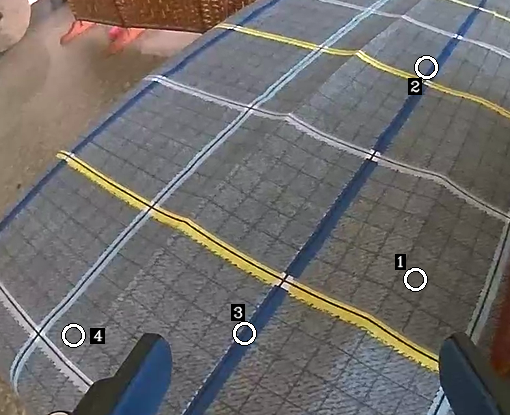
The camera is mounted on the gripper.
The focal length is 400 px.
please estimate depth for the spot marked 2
approximately 31.9 cm
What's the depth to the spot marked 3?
approximately 19.5 cm
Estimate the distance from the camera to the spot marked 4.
approximately 20.4 cm
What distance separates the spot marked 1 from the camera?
approximately 19.9 cm
